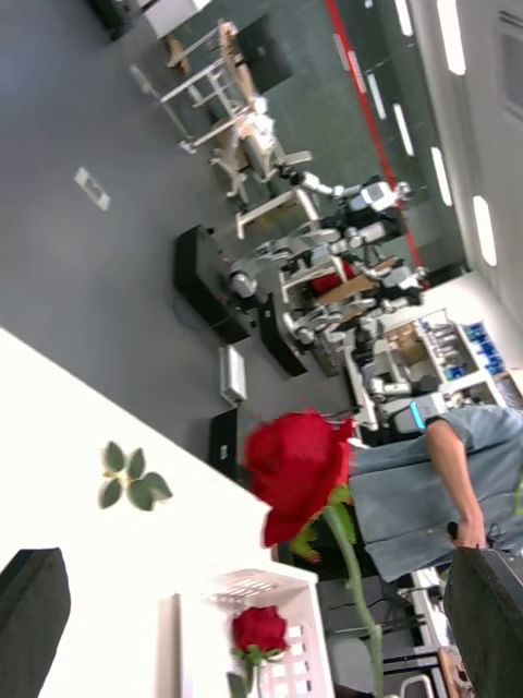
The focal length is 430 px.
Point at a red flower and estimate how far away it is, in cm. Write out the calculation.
Pixel: (266, 628)
Edges: (232, 631), (285, 629)
Size in the image = sqrt((285 - 232)^2 + (631 - 629)^2) = 53 px
Physical size ≈ 8.3 cm
Distance = focal length * physical size / size in the image = 430 * 8.3 / 53 = 67.3 cm
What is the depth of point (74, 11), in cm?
303.2
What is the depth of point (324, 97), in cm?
482.7
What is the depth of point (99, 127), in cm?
266.9
